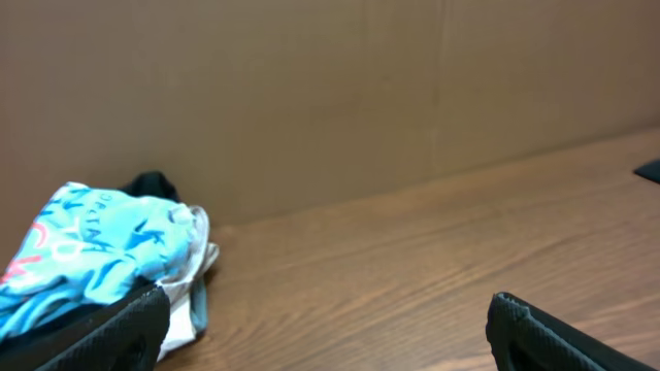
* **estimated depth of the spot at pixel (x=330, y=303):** 445 mm
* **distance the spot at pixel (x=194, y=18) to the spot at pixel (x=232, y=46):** 60 mm
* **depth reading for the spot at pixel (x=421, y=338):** 383 mm
